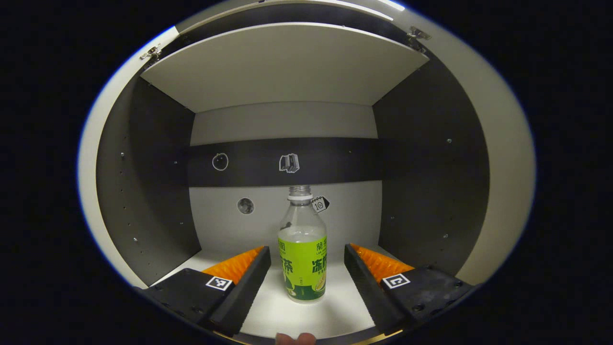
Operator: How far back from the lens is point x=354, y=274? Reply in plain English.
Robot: Point x=354, y=274 sits 10.6 cm from the camera.
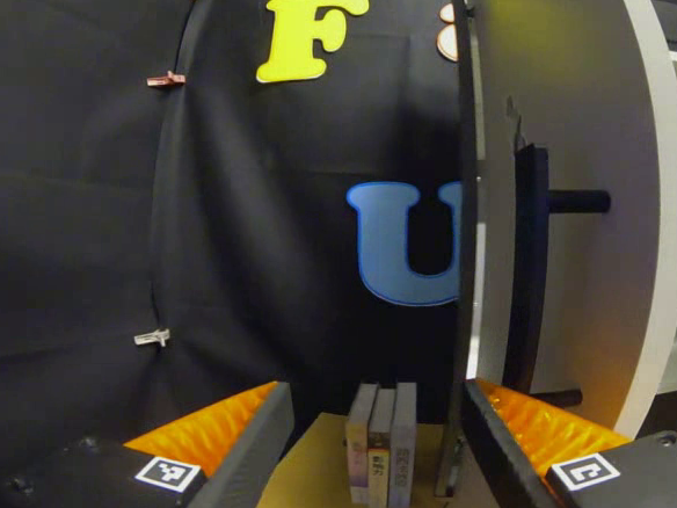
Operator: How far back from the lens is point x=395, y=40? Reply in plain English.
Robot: Point x=395, y=40 sits 78.8 cm from the camera.
